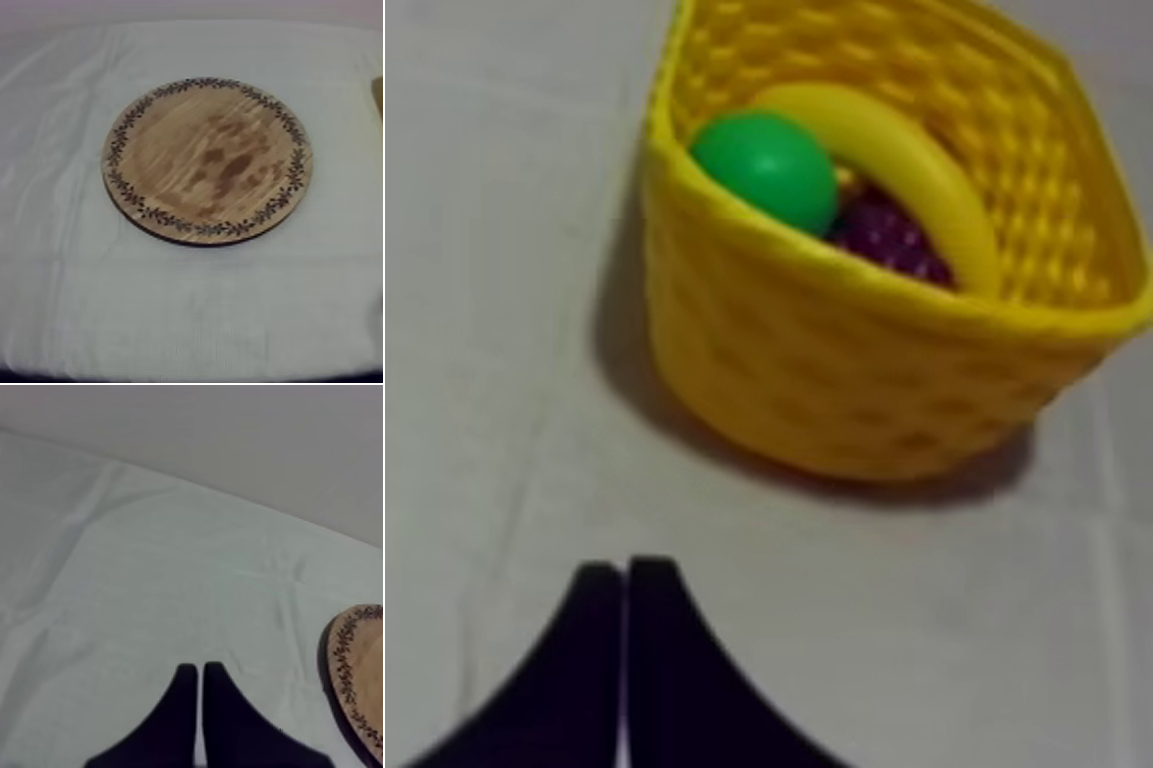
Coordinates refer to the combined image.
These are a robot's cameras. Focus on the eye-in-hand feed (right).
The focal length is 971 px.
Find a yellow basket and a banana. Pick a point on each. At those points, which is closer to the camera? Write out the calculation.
Yellow basket: pixel (796, 376), depth ≈ 28.5 cm
Banana: pixel (898, 172), depth ≈ 37.6 cm
Compare the depths: 28.5 < 37.6
Closer: yellow basket
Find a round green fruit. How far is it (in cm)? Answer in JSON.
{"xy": [765, 172], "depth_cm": 33.6}
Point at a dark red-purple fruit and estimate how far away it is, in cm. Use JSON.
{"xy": [888, 233], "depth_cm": 36.3}
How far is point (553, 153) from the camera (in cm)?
41.3
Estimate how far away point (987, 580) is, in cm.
32.1
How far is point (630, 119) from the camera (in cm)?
44.1
